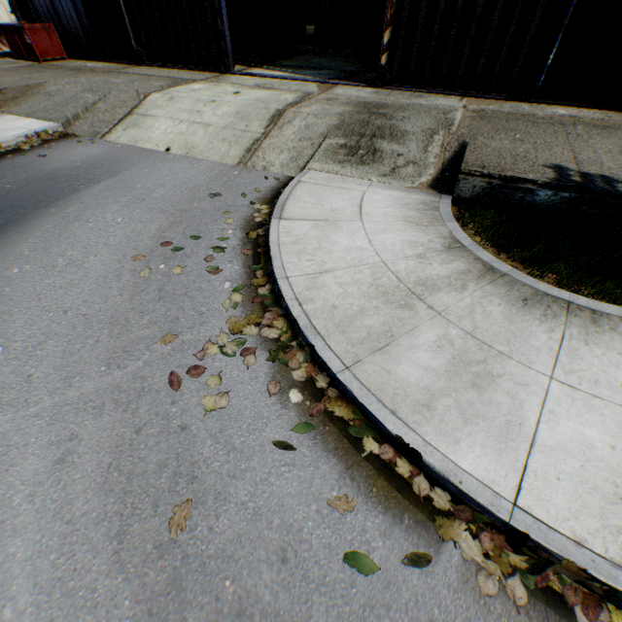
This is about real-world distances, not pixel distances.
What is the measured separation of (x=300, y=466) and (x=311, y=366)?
96cm

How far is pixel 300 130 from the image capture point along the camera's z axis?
7.58 metres

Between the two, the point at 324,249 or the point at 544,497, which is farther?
the point at 324,249

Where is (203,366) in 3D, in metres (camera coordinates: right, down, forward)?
(-1.12, 0.58, 3.24)

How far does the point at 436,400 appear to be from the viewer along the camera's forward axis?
9.12 feet

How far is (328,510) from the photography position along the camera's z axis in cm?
235

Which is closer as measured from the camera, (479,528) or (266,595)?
(266,595)

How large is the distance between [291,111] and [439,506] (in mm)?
8862

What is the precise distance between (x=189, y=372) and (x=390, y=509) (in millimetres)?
2209

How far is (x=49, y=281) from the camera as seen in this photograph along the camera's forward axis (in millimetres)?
4215

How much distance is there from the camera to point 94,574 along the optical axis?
2074 mm

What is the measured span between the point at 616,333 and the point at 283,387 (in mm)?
3629

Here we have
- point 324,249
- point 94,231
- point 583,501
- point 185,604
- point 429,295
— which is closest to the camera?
point 185,604

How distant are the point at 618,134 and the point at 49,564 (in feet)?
36.9

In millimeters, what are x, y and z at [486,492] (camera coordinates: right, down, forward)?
(1277, 1319, 2264)

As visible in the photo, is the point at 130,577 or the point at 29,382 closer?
the point at 130,577

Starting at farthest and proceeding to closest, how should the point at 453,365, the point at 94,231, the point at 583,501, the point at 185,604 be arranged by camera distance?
the point at 94,231
the point at 453,365
the point at 583,501
the point at 185,604

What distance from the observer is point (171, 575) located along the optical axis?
2.07m

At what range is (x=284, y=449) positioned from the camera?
2.65 meters

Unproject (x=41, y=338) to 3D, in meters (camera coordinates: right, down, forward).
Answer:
(-3.04, 0.31, 3.51)

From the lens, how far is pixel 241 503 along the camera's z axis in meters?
2.37

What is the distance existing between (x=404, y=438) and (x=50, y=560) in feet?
8.74

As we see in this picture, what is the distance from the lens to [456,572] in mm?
2098
